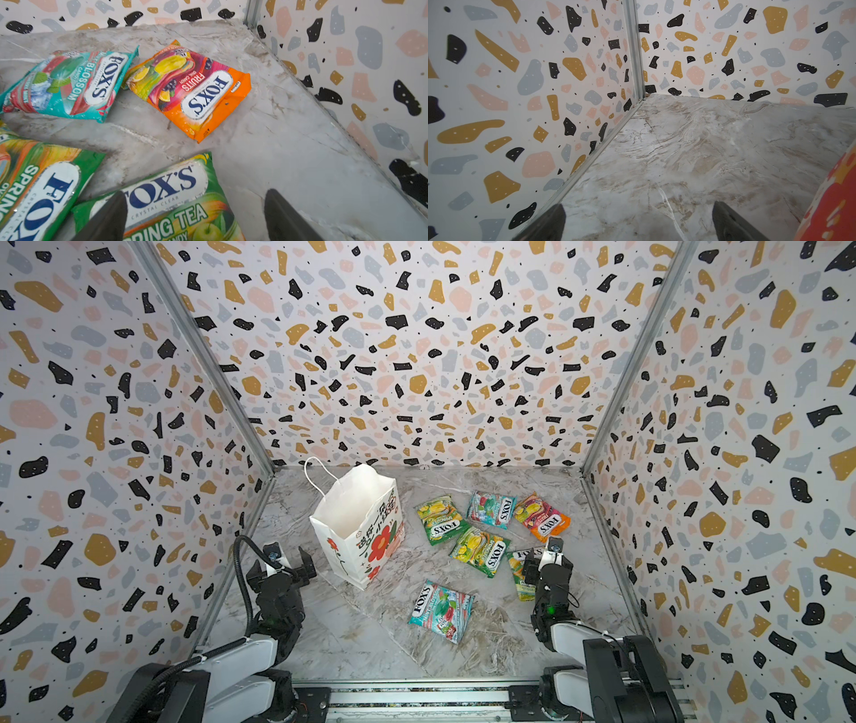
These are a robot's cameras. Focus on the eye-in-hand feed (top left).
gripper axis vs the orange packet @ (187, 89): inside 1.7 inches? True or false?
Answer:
True.
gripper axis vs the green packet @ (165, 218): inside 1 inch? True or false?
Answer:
False.
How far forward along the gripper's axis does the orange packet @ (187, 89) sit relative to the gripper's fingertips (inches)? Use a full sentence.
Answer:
The forward offset of the orange packet @ (187, 89) from the gripper's fingertips along the approach axis is 6.6 inches.
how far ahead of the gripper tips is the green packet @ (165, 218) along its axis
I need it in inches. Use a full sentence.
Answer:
The axial distance from the jaws to the green packet @ (165, 218) is 1.1 inches.
